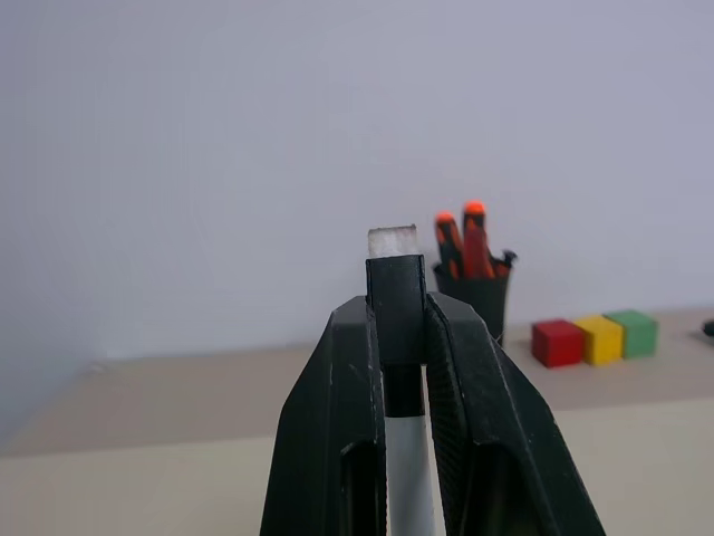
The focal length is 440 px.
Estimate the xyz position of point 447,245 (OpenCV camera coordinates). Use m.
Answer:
(0.096, -0.027, 0.473)

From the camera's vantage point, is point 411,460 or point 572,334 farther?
point 572,334

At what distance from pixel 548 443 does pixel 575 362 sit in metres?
0.50

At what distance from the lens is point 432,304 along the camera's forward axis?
9.6 centimetres

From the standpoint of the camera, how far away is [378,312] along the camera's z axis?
0.10 m

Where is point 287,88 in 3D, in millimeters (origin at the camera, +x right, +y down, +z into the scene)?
(-85, -219, 532)

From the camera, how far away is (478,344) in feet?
0.24

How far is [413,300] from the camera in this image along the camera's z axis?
97 mm

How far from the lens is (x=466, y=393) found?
65 mm

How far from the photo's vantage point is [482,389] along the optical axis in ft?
0.22

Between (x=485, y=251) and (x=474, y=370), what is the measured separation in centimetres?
41.2

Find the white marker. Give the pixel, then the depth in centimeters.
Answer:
(409, 470), 9.6 centimeters

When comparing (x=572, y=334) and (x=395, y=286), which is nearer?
(x=395, y=286)

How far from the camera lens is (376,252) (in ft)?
0.33

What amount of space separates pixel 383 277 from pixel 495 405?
4.2 cm

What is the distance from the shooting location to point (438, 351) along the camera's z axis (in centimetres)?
8.1

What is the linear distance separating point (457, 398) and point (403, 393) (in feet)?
0.11

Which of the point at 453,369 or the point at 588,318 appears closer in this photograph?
the point at 453,369
